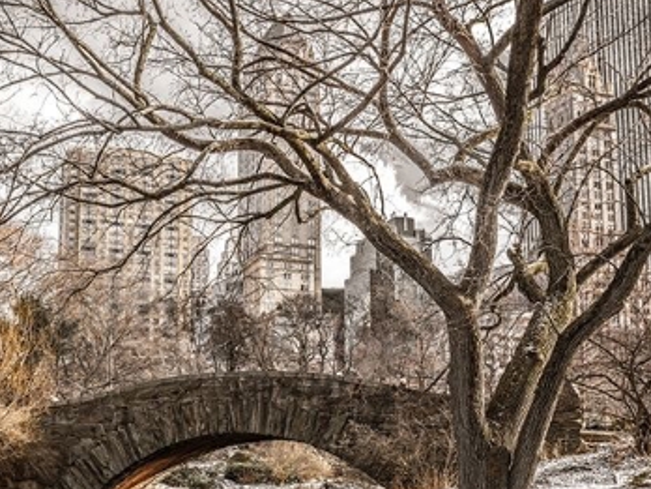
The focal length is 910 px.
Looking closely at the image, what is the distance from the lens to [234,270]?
1077cm

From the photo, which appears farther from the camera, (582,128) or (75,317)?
(75,317)

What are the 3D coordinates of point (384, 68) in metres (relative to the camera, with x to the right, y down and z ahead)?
(0.49, -1.54, 8.49)

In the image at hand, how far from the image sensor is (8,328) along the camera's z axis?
20.7 m

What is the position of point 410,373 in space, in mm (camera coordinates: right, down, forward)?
(3544, 5491, 38924)

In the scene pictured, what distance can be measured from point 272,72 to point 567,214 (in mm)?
4134

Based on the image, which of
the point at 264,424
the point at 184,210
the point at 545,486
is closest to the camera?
the point at 184,210

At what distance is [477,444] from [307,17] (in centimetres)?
523

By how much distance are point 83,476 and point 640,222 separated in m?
14.1

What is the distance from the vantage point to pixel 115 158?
907cm

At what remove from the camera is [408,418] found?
18.5m

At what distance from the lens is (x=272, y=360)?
39654 millimetres

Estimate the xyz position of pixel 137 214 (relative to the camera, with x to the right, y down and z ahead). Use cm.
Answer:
(-216, -35, 1035)

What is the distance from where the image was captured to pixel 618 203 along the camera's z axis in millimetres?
14011

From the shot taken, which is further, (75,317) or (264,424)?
(75,317)

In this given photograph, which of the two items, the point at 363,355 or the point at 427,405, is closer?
the point at 427,405

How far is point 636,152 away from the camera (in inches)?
500

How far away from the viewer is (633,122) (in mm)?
13105

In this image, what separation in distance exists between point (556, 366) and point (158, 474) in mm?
14901

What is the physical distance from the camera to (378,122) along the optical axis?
12.7 metres

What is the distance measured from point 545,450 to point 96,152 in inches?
503

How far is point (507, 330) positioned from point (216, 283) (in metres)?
7.88

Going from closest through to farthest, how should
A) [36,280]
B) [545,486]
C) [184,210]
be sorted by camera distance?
[36,280] → [184,210] → [545,486]
